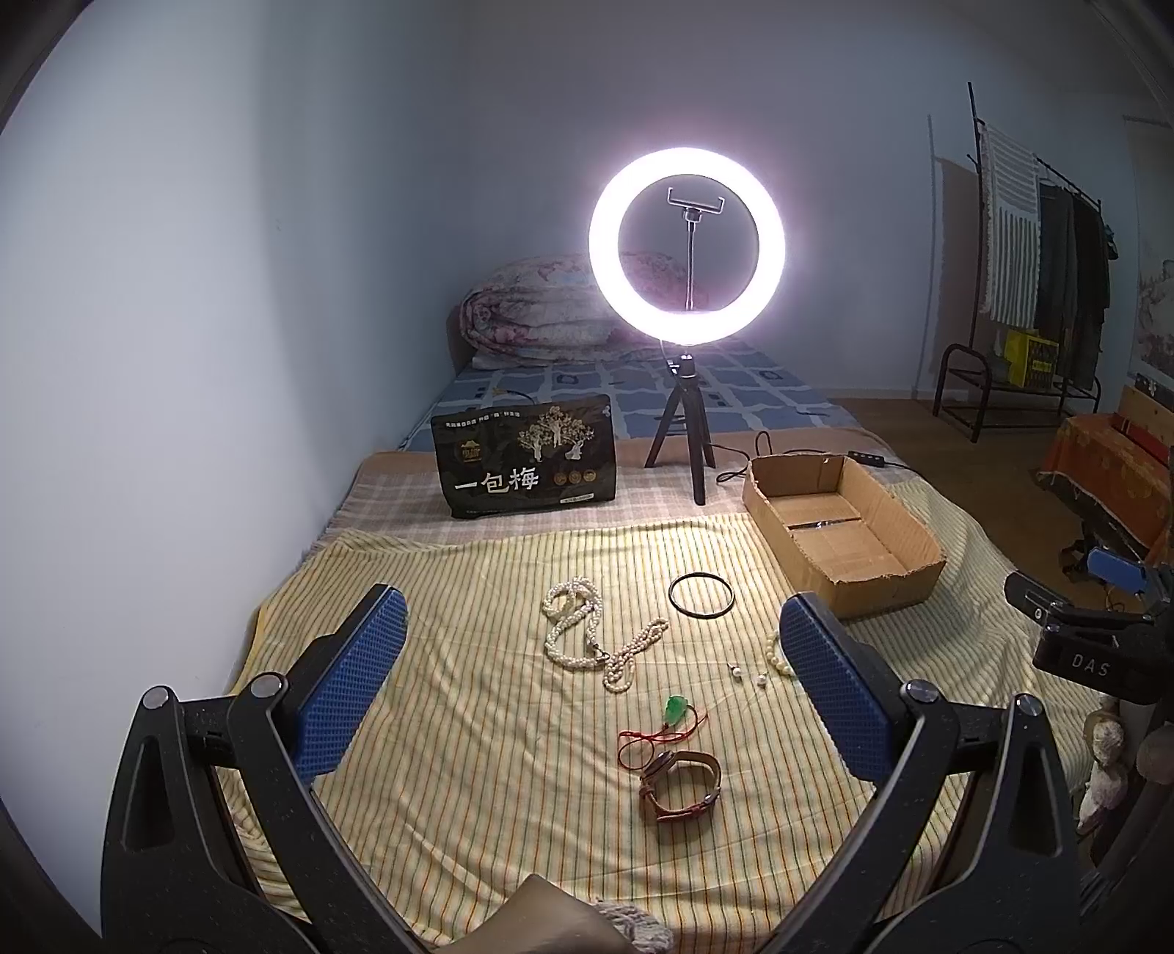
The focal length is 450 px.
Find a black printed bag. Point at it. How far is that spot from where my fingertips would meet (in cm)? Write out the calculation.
Where the fingertips would meet: pixel (587, 580), depth ~ 13.1 cm
Black printed bag: pixel (525, 463), depth ~ 59.1 cm
Forward = object depth - fingertip depth = 59.1 - 13.1 = 46.0 cm
Right of the fingertips ~ -8.1 cm
Down from the fingertips ~ -3.4 cm
Total distance = sqrt(forward**2 + right**2 + down**2) = sqrt(46.0**2 + (-8.1)**2 + (-3.4)**2) = 46.8 cm
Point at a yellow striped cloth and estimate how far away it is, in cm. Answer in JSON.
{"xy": [456, 734], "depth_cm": 31.0}
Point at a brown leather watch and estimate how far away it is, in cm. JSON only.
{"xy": [679, 786], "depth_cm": 26.8}
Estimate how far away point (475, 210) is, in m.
1.53
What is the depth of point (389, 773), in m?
0.27
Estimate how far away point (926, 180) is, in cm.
142.0
